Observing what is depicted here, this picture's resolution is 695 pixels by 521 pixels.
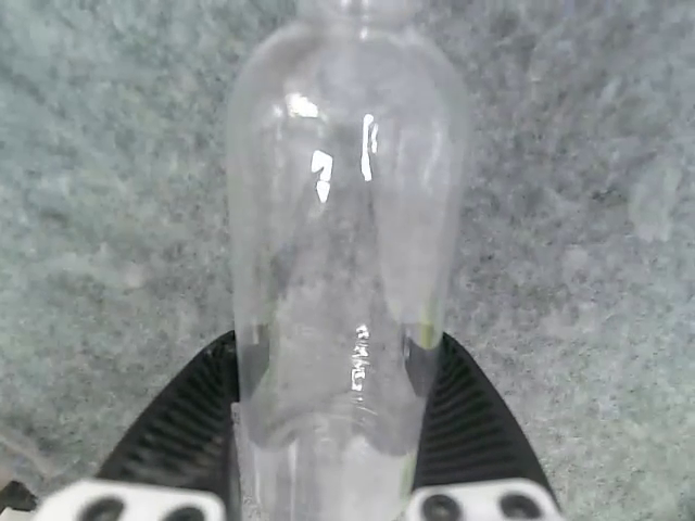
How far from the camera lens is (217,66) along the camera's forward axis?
0.424ft

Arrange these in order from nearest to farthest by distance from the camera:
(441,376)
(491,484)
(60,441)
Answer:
(491,484)
(441,376)
(60,441)

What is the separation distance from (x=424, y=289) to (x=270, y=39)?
0.079m

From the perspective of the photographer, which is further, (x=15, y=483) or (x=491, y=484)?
(x=15, y=483)

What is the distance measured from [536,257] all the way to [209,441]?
0.376ft

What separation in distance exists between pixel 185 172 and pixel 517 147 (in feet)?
0.316

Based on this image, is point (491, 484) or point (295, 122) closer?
point (491, 484)

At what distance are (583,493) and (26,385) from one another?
0.673ft

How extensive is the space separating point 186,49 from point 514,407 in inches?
6.14

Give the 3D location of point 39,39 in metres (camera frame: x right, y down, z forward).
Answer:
(-0.080, -0.056, 0.123)

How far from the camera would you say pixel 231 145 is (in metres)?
0.130

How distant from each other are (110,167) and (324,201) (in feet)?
0.197

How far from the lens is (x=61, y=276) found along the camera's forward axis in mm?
142

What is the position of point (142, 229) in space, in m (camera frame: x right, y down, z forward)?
(-0.061, -0.009, 0.141)

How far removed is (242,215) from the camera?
0.133m

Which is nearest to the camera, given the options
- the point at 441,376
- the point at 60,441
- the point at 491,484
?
the point at 491,484

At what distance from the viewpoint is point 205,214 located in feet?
0.464

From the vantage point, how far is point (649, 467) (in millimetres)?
196

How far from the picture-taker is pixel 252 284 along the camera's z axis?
13.7 centimetres

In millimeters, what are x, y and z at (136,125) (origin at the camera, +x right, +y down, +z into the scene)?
(-59, -37, 132)

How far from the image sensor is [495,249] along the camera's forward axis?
0.512 feet

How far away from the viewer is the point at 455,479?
84 mm
